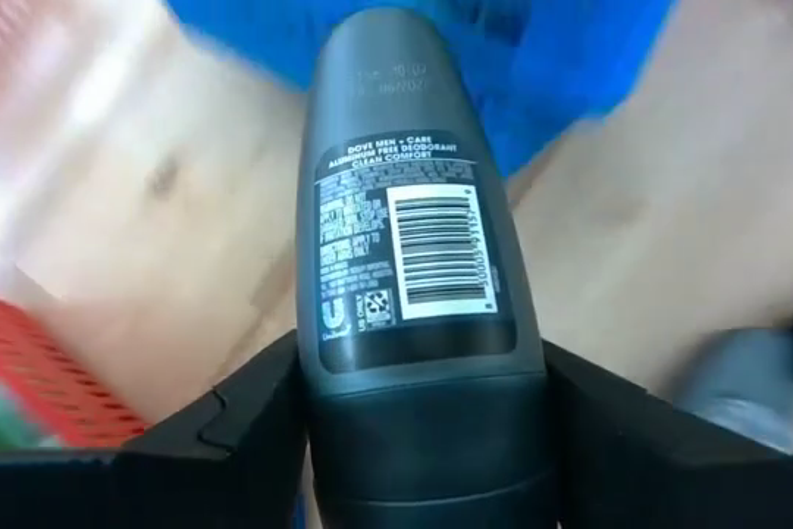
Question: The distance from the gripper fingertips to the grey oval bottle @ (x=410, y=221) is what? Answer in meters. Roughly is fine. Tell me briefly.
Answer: roughly 0.04 m

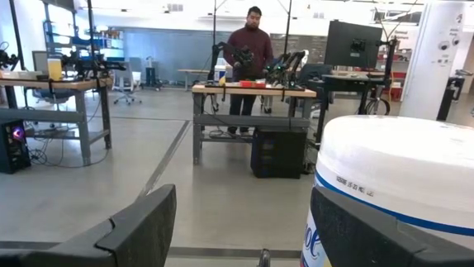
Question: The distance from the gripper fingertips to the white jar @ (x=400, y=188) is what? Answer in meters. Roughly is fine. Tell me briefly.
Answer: roughly 0.08 m

